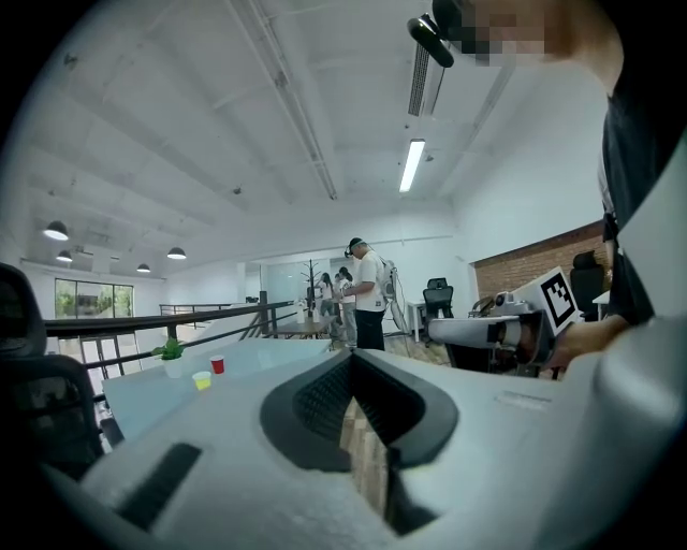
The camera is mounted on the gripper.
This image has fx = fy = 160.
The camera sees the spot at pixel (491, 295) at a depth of 2.72 m.
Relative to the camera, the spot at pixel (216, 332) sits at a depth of 2.41 m.
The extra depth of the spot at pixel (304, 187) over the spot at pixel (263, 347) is 2.49 m.
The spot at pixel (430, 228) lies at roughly 3.59 m from the camera.
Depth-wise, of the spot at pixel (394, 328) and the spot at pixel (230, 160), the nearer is the spot at pixel (230, 160).
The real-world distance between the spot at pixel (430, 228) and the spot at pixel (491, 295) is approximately 2.03 m.
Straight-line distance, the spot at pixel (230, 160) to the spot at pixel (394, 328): 4.91 m.
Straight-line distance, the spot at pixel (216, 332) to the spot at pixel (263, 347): 2.32 m.
